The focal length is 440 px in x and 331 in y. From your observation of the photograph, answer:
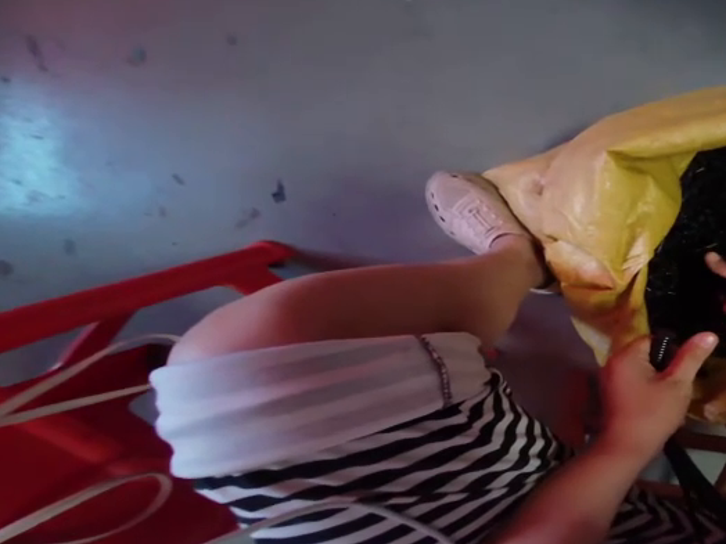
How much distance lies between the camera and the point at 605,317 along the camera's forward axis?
44.1 cm

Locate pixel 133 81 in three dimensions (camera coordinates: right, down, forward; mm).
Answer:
(-259, -328, 852)

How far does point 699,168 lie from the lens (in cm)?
45.8

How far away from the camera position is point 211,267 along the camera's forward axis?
28.14 inches

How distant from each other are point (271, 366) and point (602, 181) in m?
0.293

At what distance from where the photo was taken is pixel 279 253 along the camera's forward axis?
0.801m

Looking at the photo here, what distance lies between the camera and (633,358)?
0.281 metres

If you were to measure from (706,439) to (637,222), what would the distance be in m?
0.480

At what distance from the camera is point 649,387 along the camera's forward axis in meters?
0.253

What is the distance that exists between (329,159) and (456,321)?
513 millimetres

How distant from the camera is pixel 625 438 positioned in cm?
23.9

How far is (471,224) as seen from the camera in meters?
0.626

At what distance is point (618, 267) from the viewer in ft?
1.243

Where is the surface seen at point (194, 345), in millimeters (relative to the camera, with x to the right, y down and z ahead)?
(-67, 45, 258)

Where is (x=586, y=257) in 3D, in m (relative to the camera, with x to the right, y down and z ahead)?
(0.209, -0.026, 0.422)
